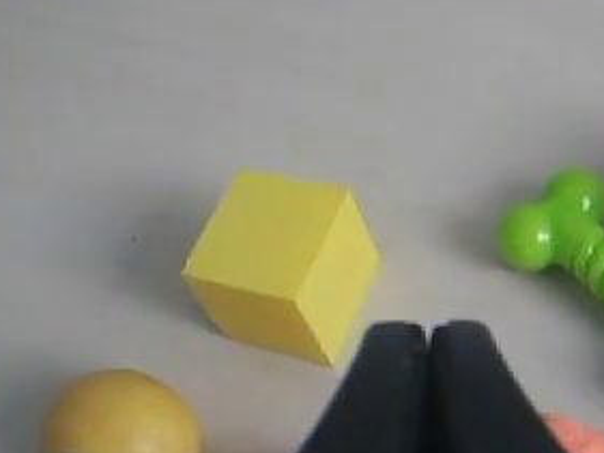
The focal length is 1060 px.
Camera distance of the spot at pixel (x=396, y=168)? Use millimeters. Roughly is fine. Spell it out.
Five hundred sixty-four millimetres.
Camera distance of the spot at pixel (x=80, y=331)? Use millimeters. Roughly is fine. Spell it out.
Five hundred seventy millimetres.
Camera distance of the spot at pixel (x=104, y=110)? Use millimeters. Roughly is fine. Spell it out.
Six hundred sixty millimetres.
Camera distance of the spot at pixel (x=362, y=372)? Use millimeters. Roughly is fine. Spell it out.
One hundred four millimetres.
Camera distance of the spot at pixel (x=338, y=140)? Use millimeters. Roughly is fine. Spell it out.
Five hundred eighty-eight millimetres.
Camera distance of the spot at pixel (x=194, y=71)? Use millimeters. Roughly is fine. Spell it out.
Six hundred fifty-six millimetres.
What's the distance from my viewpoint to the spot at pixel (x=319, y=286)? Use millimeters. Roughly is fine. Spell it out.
Four hundred seventy-seven millimetres.
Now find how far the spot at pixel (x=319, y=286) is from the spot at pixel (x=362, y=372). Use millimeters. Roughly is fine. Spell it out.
Three hundred seventy-three millimetres.
